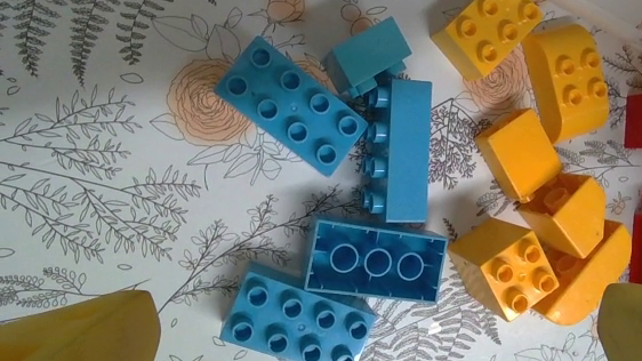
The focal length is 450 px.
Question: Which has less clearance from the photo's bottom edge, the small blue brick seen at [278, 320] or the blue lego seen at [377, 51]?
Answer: The small blue brick

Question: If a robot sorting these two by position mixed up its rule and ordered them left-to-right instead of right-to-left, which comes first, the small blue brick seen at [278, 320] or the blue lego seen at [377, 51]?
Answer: The small blue brick

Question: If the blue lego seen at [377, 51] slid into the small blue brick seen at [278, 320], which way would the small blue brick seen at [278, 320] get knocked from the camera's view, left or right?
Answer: Left

